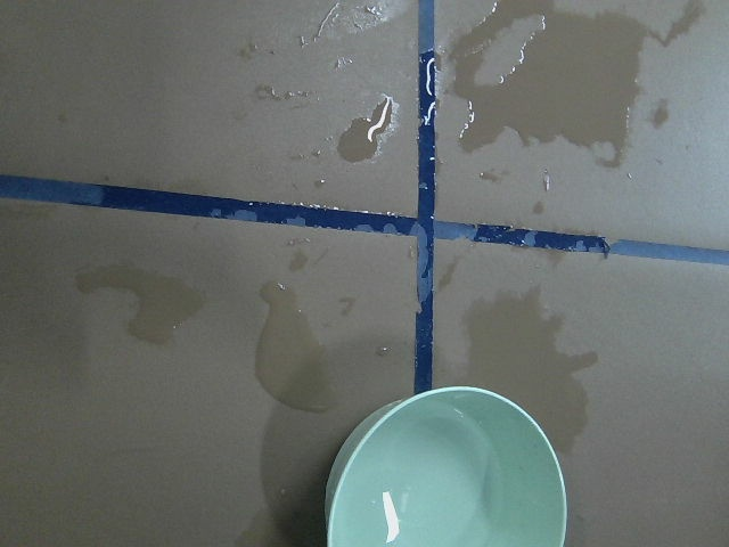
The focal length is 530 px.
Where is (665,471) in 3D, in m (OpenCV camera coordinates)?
(0.190, 0.123, 0.334)

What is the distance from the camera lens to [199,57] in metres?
0.256

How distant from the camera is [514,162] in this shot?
0.313 metres

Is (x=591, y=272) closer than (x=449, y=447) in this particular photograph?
No

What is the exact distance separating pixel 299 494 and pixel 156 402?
0.081 m

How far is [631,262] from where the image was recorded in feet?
1.107

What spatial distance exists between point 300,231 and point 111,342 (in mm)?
100

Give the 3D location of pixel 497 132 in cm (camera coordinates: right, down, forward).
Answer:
(7.7, -8.4, 31.0)

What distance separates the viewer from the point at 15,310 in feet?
0.729

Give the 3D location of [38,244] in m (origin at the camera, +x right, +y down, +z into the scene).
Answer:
(-0.140, -0.014, 0.227)

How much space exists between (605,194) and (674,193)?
6.0 cm

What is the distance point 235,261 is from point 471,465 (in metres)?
0.162

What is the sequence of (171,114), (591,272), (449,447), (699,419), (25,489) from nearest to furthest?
1. (25,489)
2. (171,114)
3. (449,447)
4. (591,272)
5. (699,419)

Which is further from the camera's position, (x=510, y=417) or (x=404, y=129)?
(x=404, y=129)

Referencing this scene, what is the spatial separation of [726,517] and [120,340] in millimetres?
390

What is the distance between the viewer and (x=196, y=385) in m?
0.245

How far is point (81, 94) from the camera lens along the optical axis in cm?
23.7

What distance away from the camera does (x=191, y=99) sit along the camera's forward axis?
253mm

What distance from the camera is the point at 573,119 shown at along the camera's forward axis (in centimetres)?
33.0

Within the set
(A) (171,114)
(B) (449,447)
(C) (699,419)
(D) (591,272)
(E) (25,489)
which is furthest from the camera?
(C) (699,419)

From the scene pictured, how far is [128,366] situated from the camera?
0.235 meters

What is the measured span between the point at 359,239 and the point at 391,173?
41 millimetres

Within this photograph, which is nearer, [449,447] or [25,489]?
[25,489]
